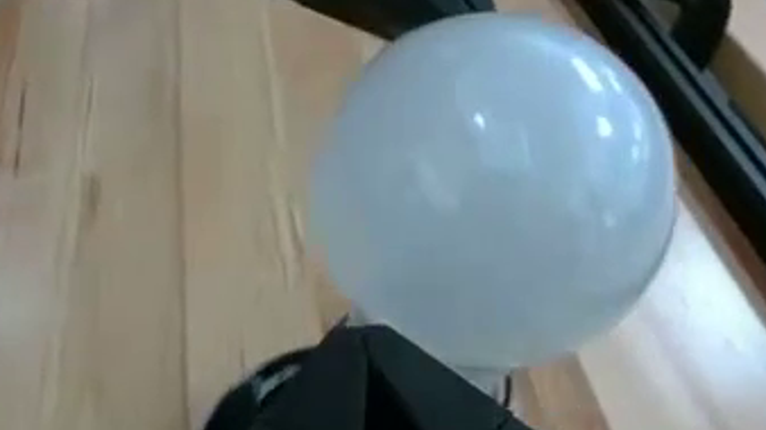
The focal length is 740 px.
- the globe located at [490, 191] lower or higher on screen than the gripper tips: higher
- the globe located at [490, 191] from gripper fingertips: 3 cm
